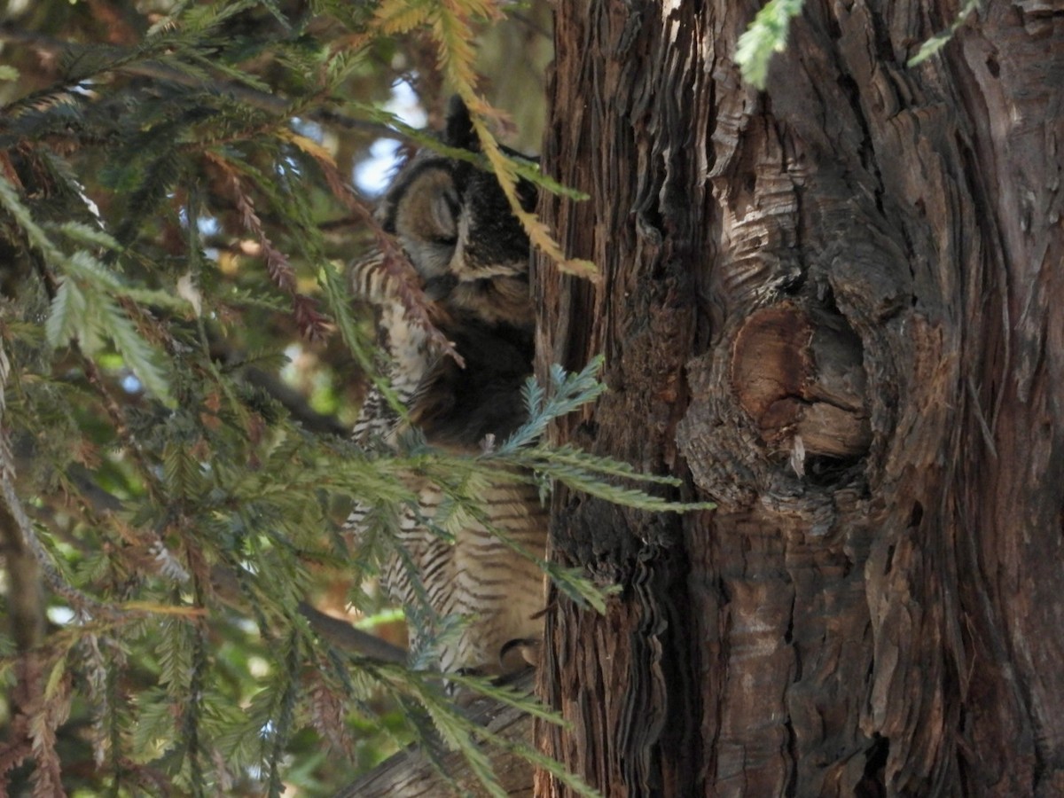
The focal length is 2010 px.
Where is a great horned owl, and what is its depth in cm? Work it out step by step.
Location: (461, 395)
Edges: (452, 102), (486, 672)
Size in pixels = sqrt((486 - 452)^2 + (672 - 102)^2) = 571 px
True size ≈ 43.0 cm
Distance from the camera = focal length * true size / size in pixels = 2010 * 43.0 / 571 = 151.4 cm
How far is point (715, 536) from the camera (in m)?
1.159
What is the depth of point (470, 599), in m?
1.619
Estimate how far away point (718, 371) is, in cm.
110.2
